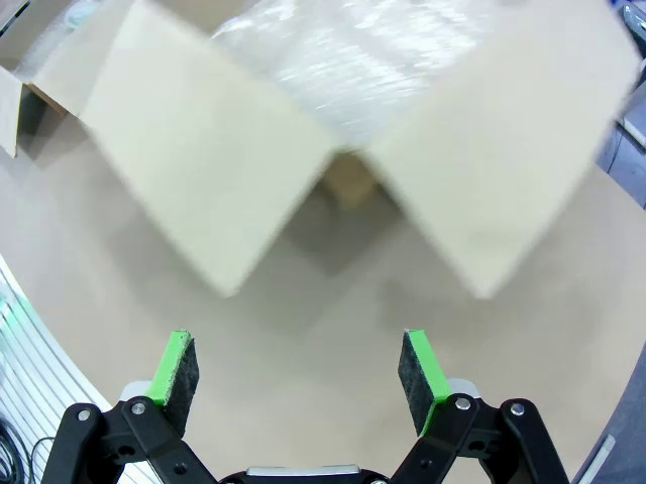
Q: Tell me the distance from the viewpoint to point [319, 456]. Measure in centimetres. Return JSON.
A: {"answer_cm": 32.9}
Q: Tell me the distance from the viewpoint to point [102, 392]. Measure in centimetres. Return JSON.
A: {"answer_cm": 35.3}
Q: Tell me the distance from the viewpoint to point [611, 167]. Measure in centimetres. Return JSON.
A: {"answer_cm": 129.1}
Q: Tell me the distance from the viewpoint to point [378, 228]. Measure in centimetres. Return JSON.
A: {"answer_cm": 37.5}
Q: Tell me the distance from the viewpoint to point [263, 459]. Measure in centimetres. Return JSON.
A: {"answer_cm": 33.1}
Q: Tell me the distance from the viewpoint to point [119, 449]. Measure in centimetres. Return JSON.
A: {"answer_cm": 8.0}
